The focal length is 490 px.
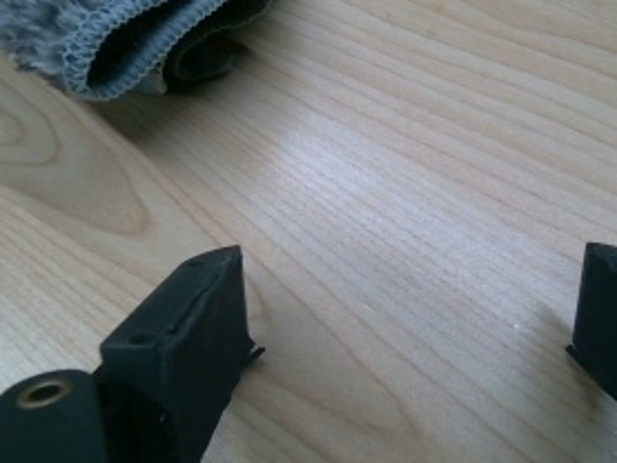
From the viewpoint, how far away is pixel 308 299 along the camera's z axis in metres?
0.117

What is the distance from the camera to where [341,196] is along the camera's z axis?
129 millimetres

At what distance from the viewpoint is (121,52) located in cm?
11.6

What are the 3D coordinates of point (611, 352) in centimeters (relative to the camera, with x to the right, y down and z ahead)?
(5.1, 2.0, 7.5)

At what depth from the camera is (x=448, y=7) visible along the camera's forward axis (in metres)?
0.160

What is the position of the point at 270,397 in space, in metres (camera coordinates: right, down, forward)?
(-0.008, 0.036, 0.107)

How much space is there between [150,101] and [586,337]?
0.135 meters

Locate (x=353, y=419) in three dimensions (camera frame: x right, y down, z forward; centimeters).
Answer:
(1.0, 4.0, 10.2)

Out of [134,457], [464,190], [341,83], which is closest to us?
[134,457]

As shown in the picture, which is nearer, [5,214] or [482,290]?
[482,290]

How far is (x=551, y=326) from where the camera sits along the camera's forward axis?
0.106 m

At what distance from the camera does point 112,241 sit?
131 millimetres

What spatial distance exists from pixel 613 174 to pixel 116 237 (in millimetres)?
131

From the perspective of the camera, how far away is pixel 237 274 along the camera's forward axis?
0.295 ft

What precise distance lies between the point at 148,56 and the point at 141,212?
4.0cm

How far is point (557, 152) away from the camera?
0.414ft

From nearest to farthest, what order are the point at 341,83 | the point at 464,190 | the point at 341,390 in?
the point at 341,390
the point at 464,190
the point at 341,83

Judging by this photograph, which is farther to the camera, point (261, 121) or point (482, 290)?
point (261, 121)

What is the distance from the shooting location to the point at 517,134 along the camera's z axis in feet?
0.434

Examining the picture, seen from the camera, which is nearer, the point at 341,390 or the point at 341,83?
the point at 341,390

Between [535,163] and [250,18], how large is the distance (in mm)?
92

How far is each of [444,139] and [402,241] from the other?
0.035 meters

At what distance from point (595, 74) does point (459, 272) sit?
0.080m
